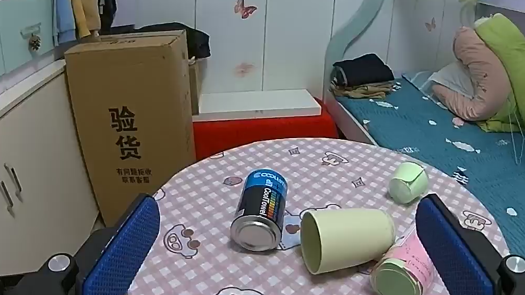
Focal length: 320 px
What is the true 3D distance from the blue-and-black can near (258, 223) to the pale yellow cup near (347, 237)? Answer in a sentence. Answer: The direct distance between the blue-and-black can near (258, 223) and the pale yellow cup near (347, 237) works out to 11.0 cm.
Give me the width of the blue-and-black can, please. Answer in a sentence. Answer: A gripper closing on the blue-and-black can needs an opening of about 6.1 cm.
Compare the depth of the pale yellow cup near (347, 237) and the cardboard box near (127, 82). Which is farther? Answer in a sentence. Answer: When the pale yellow cup near (347, 237) and the cardboard box near (127, 82) are compared by camera distance, the farther is the cardboard box.
